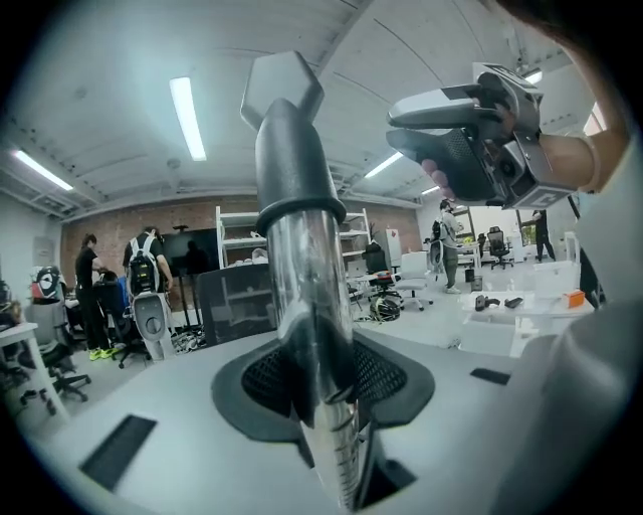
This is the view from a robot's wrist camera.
farther from viewpoint point 242,231 vs point 389,215	point 389,215
point 435,187 observed depth (centimeters)	437
depth of point 228,137 (centimeters)	176
less depth (point 208,151 vs point 389,211)	point 208,151
point 332,143 depth from viewpoint (centimeters)	238
